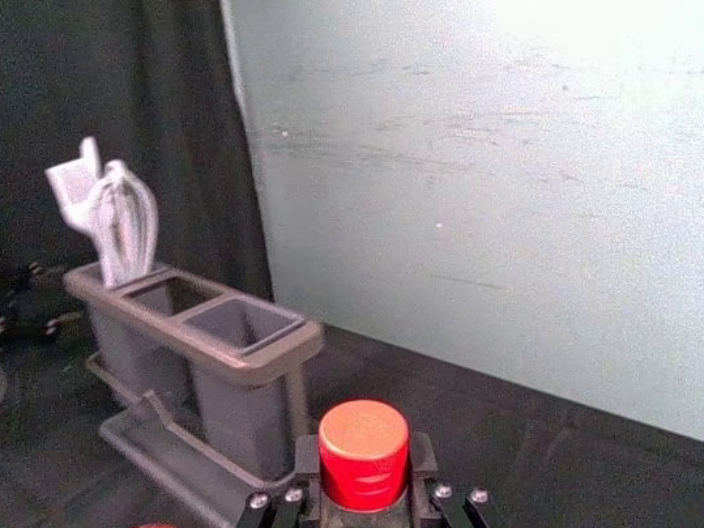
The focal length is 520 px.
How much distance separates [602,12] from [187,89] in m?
0.68

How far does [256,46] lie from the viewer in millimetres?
933

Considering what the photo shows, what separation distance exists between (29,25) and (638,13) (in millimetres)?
847

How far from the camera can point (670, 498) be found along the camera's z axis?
369 millimetres

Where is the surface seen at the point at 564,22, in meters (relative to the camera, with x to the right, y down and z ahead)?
(0.260, -0.295, 0.638)

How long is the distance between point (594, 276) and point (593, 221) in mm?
79

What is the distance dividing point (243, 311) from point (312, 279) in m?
0.72

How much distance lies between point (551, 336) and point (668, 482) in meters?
0.42

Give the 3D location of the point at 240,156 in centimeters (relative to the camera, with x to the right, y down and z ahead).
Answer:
(-21.6, -21.0, 99.2)

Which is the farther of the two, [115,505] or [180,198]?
[180,198]

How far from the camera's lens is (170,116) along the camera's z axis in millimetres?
942

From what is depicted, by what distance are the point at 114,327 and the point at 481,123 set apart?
1.868 feet

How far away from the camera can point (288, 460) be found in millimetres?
312

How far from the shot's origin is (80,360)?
22.95 inches

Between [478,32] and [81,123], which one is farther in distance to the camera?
[81,123]

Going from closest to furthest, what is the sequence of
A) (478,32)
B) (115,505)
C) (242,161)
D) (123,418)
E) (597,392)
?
(115,505)
(123,418)
(478,32)
(597,392)
(242,161)

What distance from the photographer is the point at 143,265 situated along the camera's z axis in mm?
383

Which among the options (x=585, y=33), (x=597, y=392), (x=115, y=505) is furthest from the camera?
(x=597, y=392)

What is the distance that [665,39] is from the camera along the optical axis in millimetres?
588

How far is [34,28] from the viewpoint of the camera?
0.78m

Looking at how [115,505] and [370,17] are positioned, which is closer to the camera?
[115,505]

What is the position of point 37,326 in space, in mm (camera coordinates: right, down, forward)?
(-288, 57, 454)

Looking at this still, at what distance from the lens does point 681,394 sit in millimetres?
712
